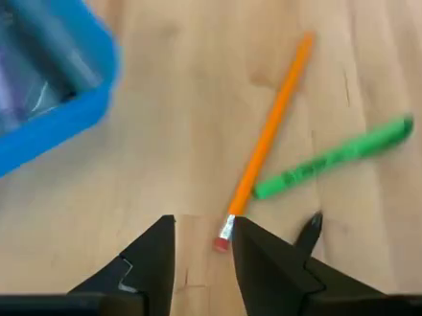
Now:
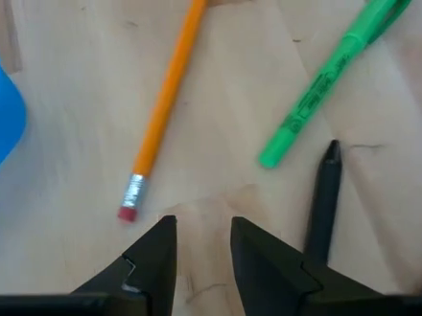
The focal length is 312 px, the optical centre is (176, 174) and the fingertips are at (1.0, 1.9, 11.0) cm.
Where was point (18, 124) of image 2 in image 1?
[97, 116]
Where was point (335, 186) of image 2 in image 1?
[311, 246]
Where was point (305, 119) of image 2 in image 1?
[298, 179]
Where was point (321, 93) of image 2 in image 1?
[316, 168]
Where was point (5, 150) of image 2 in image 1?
[78, 130]
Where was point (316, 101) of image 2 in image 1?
[310, 172]
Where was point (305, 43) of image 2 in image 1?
[317, 134]
